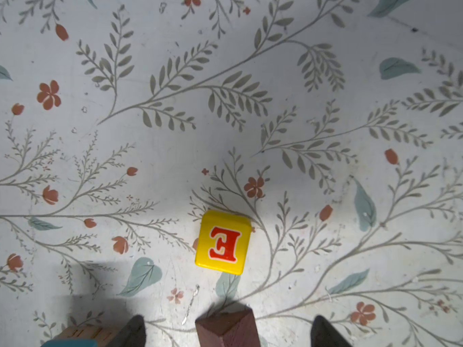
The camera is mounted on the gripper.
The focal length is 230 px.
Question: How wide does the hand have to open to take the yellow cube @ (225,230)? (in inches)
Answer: 1.1

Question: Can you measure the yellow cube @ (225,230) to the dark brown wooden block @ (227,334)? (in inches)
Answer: 2.4

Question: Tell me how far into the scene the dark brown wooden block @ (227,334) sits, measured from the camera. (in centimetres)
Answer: 13.9

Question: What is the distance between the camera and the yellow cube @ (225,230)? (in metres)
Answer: 0.130

